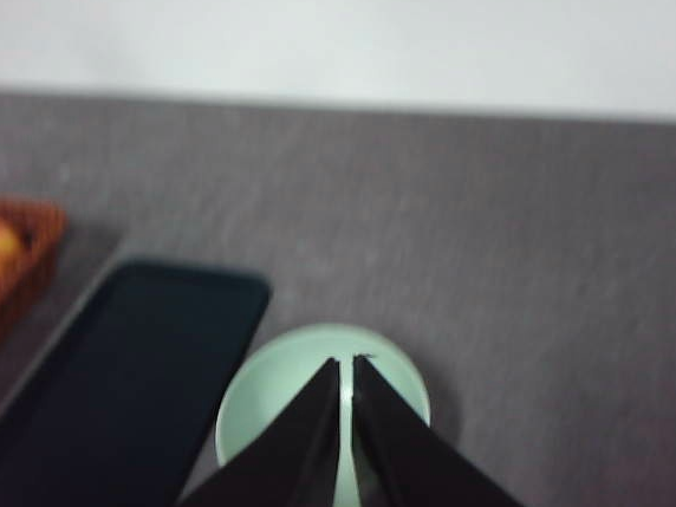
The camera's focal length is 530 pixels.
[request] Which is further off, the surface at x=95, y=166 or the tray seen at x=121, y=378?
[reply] the surface at x=95, y=166
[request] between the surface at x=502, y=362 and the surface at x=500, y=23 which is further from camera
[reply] the surface at x=500, y=23
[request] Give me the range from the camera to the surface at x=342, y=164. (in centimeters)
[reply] 63.4 cm
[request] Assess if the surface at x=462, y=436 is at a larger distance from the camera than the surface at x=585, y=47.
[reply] no
